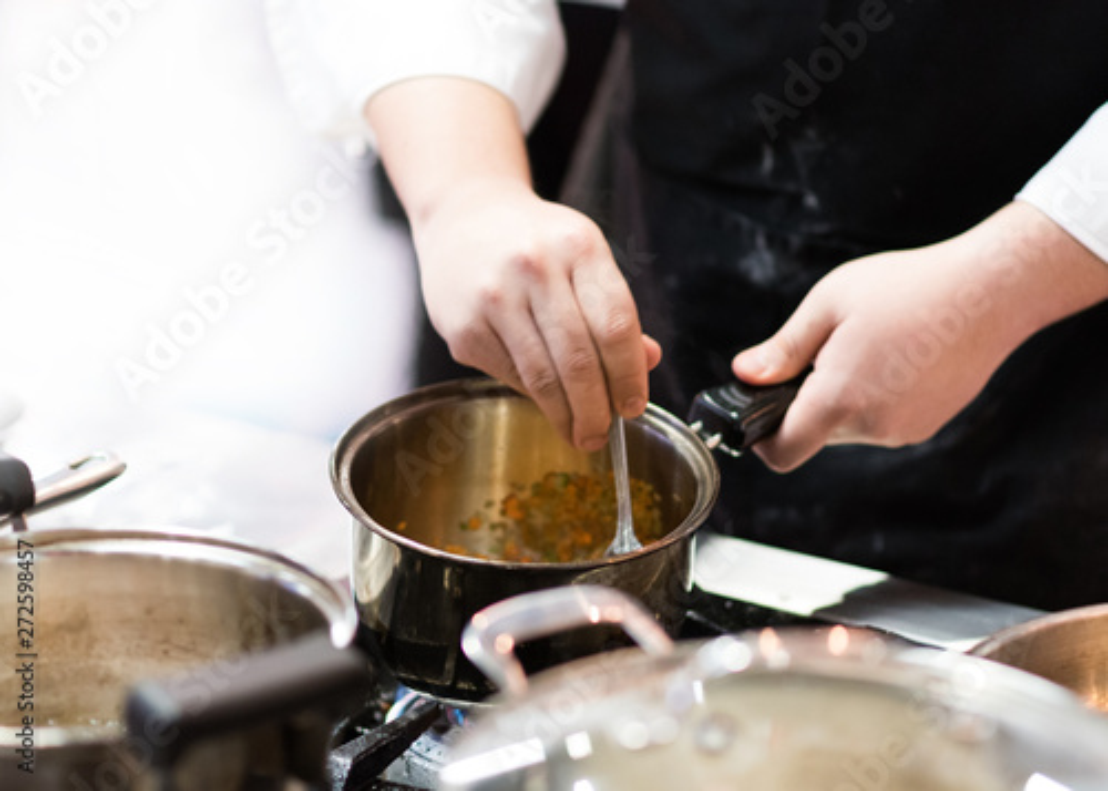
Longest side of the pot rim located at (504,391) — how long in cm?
17.7 cm
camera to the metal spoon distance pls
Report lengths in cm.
87.7 cm
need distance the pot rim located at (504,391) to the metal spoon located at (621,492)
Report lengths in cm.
8.6 cm
